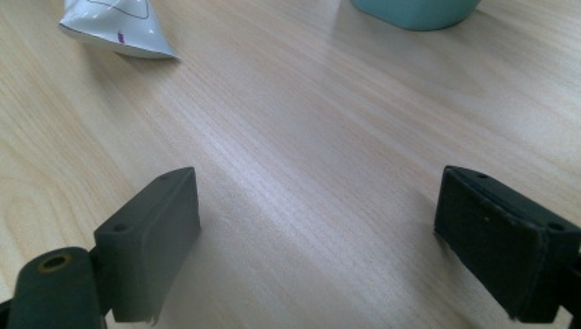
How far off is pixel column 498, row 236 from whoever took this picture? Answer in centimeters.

6.7

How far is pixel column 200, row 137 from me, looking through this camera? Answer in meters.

0.122

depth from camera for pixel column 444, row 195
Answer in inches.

3.3

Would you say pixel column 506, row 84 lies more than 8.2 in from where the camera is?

no

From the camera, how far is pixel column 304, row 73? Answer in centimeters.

13.8

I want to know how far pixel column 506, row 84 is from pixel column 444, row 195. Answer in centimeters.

8.5

